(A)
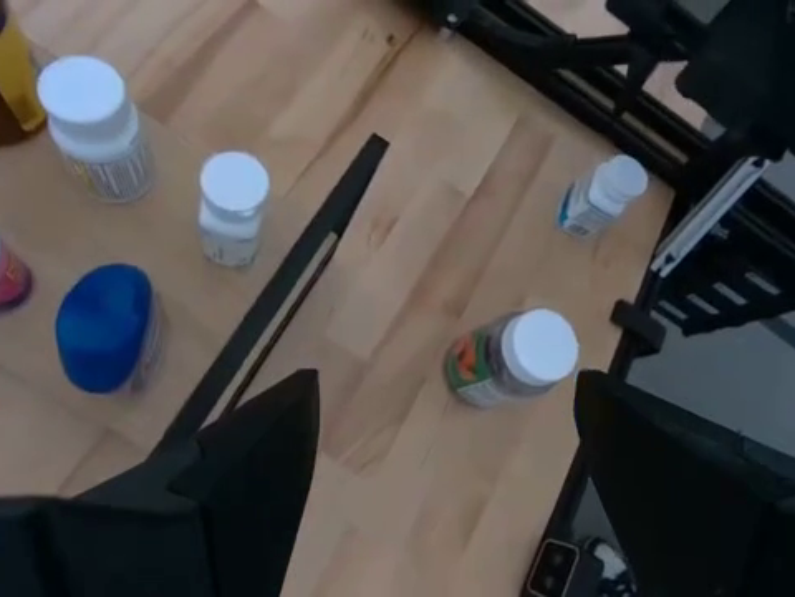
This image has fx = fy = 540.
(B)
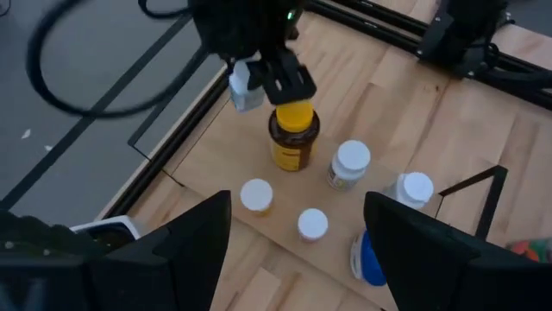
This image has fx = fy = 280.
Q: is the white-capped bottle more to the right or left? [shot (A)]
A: left
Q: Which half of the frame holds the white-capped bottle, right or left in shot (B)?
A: right
